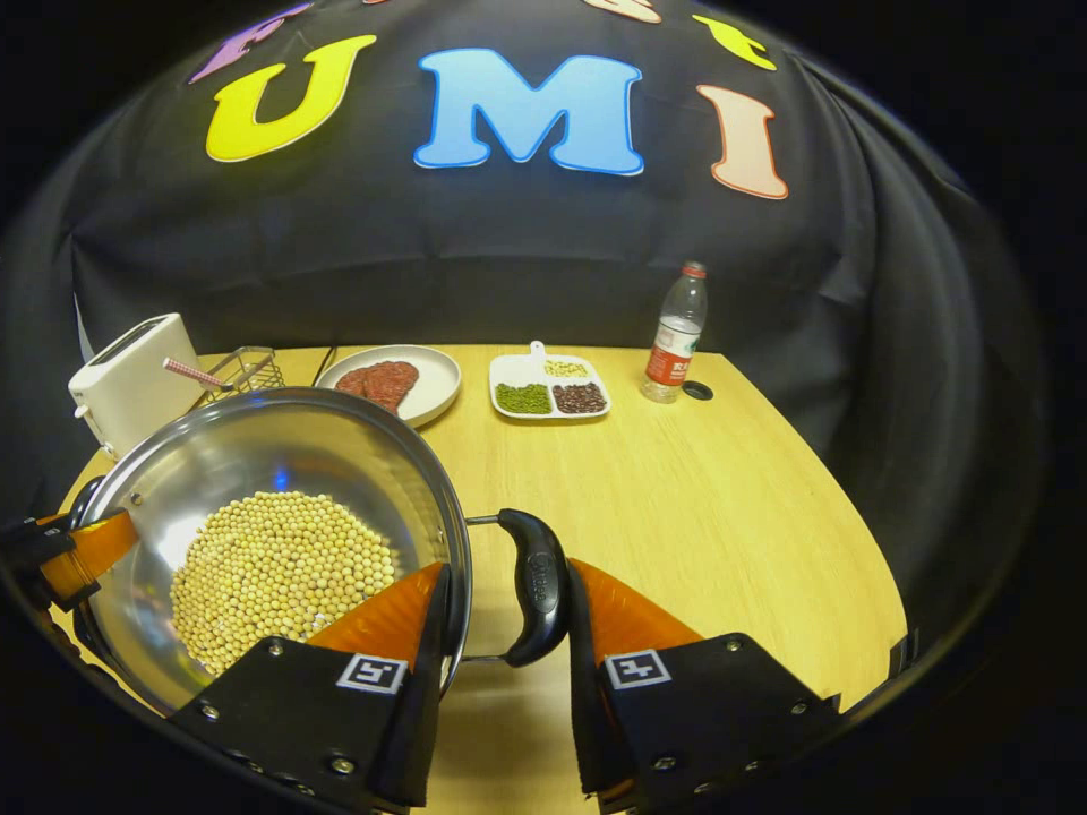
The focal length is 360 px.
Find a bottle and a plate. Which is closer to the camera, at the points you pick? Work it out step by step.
Bottle: pixel (683, 309), depth ~ 41.0 cm
Plate: pixel (518, 369), depth ~ 52.9 cm
Depths: 41.0 < 52.9
Answer: bottle
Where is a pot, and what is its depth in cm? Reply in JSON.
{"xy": [281, 439], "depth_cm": 22.8}
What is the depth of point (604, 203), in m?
0.453
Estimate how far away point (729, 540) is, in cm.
29.5
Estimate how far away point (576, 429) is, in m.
0.442
